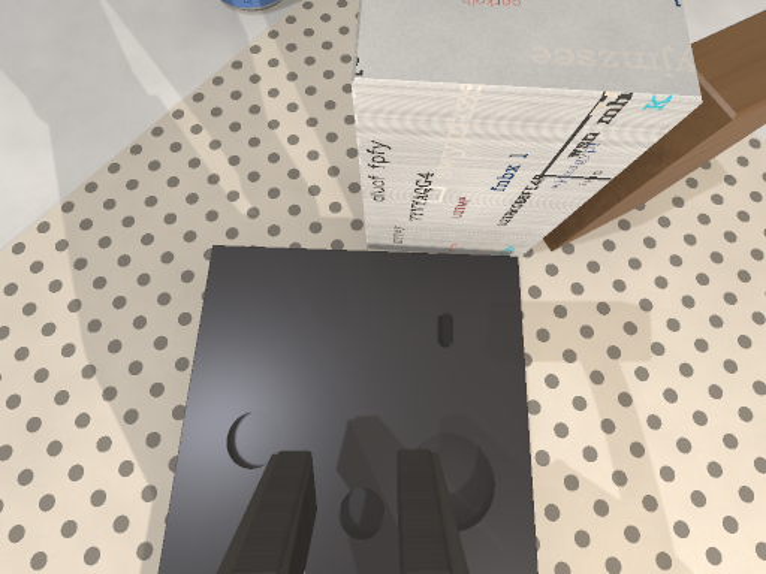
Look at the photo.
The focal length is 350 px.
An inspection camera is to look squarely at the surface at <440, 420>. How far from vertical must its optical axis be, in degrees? 0 degrees.
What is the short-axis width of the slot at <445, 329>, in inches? 0.3in.
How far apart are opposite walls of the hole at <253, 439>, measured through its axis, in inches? 0.9in.
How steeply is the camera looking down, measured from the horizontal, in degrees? 76 degrees.
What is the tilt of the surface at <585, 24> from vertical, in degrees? 90 degrees.
